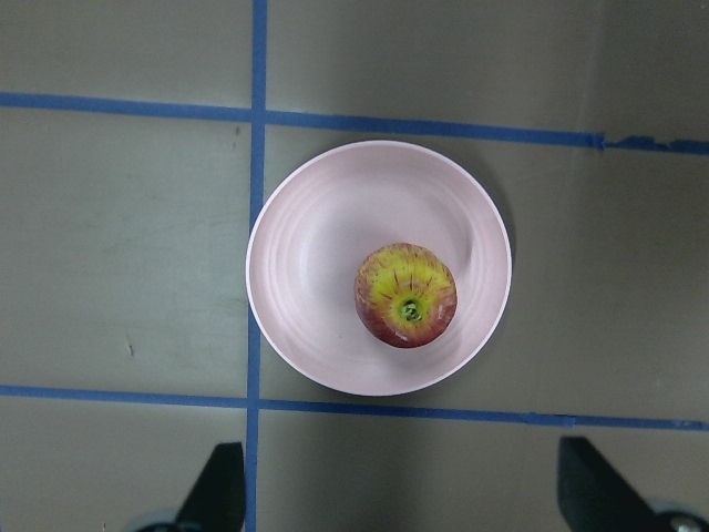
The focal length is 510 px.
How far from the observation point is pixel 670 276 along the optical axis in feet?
1.360

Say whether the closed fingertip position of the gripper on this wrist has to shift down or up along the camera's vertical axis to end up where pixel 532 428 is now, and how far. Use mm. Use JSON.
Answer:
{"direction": "down", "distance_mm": 86}

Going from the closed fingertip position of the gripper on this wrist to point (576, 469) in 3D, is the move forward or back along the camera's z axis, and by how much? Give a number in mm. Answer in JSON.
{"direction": "back", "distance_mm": 27}

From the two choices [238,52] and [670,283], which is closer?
[238,52]

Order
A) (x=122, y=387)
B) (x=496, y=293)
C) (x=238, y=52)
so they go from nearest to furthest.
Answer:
1. (x=238, y=52)
2. (x=496, y=293)
3. (x=122, y=387)

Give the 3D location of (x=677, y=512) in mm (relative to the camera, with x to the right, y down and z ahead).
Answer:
(299, 233, 478)

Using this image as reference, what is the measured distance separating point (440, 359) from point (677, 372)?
8.33 inches

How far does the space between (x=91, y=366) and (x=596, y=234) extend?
428 millimetres

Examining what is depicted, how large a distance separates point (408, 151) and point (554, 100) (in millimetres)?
116

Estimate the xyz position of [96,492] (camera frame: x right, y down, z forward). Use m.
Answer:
(-0.241, 0.209, 0.468)

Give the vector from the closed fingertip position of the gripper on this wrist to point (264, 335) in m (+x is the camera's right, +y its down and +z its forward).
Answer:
(-0.085, -0.004, 0.233)

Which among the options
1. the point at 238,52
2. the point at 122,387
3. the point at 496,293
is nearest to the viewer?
the point at 238,52

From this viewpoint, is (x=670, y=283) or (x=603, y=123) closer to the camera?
(x=603, y=123)

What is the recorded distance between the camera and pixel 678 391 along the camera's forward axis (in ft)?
1.461

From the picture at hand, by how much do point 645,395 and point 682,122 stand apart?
0.753ft

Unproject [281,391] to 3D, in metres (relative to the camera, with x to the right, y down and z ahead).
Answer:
(-0.067, 0.109, 0.441)

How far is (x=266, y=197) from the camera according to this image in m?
0.393

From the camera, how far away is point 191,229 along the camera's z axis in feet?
1.311

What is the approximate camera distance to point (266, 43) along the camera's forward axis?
1.189 ft

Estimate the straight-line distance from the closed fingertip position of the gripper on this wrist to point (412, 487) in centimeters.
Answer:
34.5

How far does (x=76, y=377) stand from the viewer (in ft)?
1.427

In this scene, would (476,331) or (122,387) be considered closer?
(476,331)

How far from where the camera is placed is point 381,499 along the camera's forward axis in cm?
47.5

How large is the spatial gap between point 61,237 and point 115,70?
0.446 feet

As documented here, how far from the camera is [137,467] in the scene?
46.1 cm

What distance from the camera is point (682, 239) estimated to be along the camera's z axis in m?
0.406

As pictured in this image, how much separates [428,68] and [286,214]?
0.484 ft
